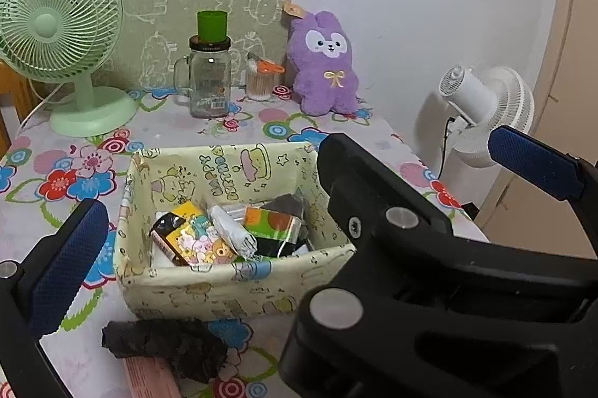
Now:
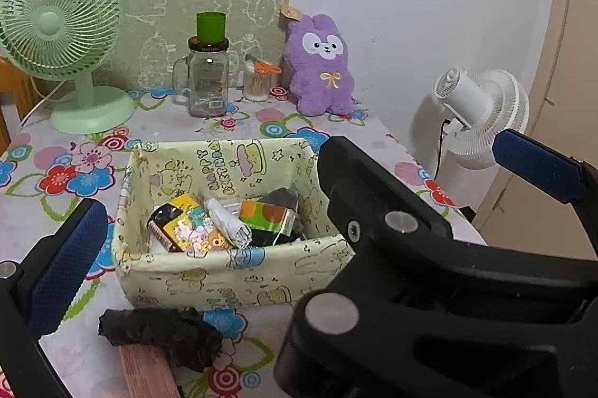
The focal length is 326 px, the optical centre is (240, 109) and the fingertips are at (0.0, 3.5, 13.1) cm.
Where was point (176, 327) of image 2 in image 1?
[180, 339]
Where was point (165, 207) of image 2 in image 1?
[168, 217]
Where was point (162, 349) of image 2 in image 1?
[167, 361]
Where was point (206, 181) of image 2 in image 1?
[209, 187]
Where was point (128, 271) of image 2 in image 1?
[130, 286]
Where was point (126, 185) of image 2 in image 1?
[128, 195]
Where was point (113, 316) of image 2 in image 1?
[116, 328]
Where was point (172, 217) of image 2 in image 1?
[175, 227]
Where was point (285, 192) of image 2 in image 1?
[290, 198]
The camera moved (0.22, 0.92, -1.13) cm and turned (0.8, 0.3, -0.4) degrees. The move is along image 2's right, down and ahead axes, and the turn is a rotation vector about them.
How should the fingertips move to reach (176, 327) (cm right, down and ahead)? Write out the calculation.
Same point in image 1: (180, 339)
Lens distortion: too large to triangulate
Estimated depth ≈ 21.2 cm
Right of the camera ≈ -5.1 cm
Down from the camera ≈ 17.4 cm
From the fingertips = (right, down, depth) - fingertips = (-5.1, 17.4, 21.2) - (0.0, 3.5, 13.1) = (-5.1, 13.9, 8.1) cm
Between the fingers? no
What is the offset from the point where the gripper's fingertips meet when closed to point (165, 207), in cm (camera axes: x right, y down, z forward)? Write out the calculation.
Same point in image 1: (168, 217)
Lens distortion: small
Without the rotation = (168, 217) rotated by (-0.8, -0.3, 0.4) degrees = (165, 222)
Disparity in y = 222 - 207 = 15 px
Pixels from centre = 222 - 109 = 113 px
Depth = (focal length * move down - pixels from centre * move ahead) / disparity = (326 * 0.92 - 113 * (-1.13)) / 15 = (299.92 - (-127.69)) / 15 = 427.61 / 15 = 28.5 cm
Right of the camera ≈ -6.8 cm
Down from the camera ≈ 9.1 cm
From the fingertips = (right, down, depth) - fingertips = (-6.8, 9.1, 28.5) - (0.0, 3.5, 13.1) = (-6.8, 5.6, 15.4) cm
Between the fingers? no
